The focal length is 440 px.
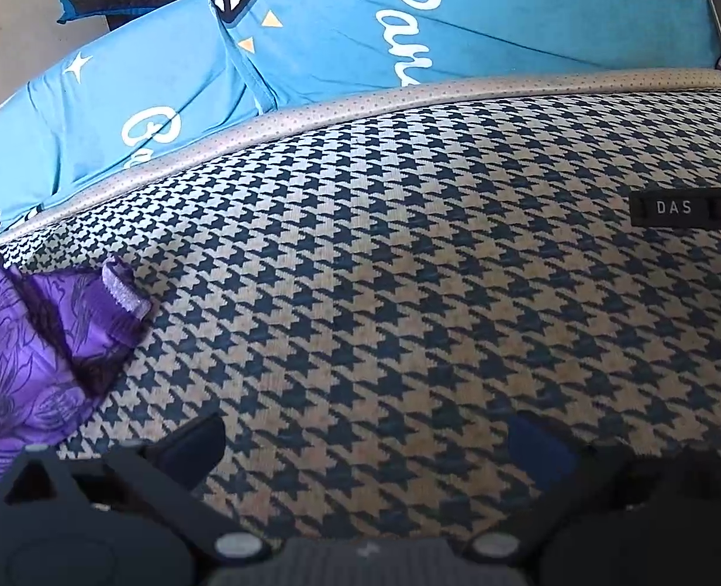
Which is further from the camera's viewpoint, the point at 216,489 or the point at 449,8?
the point at 449,8

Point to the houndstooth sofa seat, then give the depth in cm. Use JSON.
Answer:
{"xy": [416, 291], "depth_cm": 24.3}

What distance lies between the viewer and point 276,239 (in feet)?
0.979

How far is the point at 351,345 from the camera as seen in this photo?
23.0 cm

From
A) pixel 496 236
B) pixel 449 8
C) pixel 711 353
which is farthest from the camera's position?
pixel 449 8

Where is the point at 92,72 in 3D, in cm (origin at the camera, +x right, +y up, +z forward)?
(-31.0, 25.9, 38.7)

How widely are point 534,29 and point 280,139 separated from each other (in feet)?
0.948

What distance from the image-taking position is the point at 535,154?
0.300 metres

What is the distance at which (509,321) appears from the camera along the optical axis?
8.48 inches

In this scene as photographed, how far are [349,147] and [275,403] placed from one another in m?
0.233

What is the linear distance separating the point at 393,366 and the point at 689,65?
1.683ft

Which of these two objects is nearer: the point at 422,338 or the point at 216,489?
the point at 216,489

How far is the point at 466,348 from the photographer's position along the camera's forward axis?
0.212m

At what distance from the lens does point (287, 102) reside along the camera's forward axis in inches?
16.36

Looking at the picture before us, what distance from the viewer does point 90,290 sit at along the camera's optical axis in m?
0.256

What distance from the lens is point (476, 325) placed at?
219 mm

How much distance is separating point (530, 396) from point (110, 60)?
51.6 centimetres

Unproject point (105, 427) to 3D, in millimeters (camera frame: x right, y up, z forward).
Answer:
(-158, -81, 226)
